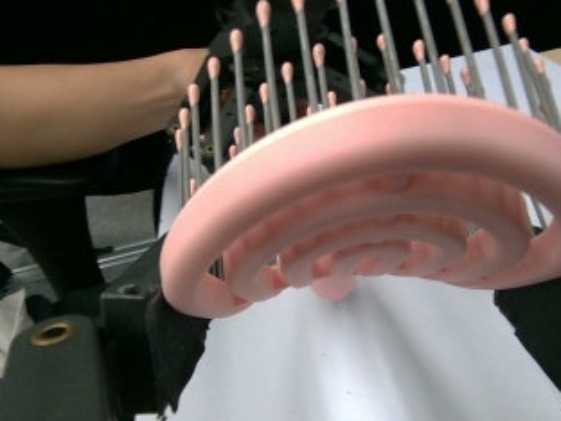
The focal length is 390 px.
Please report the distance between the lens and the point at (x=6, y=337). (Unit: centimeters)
Close to 32.5 centimeters.
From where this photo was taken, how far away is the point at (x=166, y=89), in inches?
13.9 inches.
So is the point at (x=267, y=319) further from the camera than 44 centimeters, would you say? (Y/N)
N.
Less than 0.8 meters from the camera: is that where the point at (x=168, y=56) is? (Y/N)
Y.
